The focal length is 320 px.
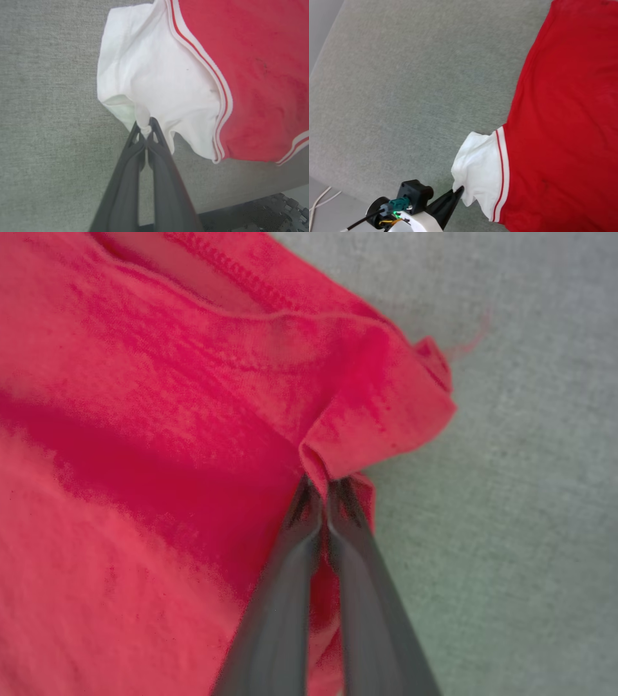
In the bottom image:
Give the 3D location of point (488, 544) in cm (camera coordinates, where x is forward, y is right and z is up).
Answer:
(10.3, 6.0, -2.7)

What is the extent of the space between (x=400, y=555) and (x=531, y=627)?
0.189ft

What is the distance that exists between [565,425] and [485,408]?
0.027m

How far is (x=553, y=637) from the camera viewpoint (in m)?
0.110

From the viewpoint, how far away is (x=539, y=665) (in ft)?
0.368

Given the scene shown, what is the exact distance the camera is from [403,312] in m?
0.091

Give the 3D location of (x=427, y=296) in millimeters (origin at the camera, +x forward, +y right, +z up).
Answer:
(90, 35, 49)

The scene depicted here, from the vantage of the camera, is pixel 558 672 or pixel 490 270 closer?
pixel 490 270

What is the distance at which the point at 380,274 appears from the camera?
0.089 meters

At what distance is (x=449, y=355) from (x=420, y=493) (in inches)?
1.71

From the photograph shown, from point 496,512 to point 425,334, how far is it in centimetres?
6.2

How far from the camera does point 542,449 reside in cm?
9.6

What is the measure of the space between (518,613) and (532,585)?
11mm

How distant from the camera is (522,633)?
0.109 metres

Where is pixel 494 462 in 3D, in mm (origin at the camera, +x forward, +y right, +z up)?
(97, 59, 1)

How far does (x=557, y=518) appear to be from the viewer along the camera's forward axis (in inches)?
3.95

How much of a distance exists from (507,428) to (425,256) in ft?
0.188

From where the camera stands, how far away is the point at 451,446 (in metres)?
0.097

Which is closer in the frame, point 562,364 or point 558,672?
point 562,364

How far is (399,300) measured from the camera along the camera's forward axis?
9.0 centimetres

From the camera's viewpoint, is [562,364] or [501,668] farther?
[501,668]
